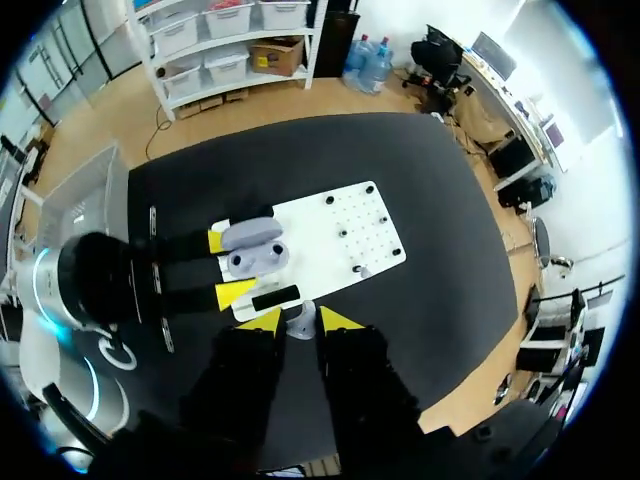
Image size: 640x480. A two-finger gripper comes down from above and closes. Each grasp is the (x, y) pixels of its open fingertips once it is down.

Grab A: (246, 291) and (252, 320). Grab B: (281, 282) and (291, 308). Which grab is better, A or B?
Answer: B

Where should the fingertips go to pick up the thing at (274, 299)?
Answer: [[271, 284], [280, 311]]

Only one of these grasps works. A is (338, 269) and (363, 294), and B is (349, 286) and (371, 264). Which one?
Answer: B

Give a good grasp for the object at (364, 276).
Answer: [[346, 261], [371, 285]]

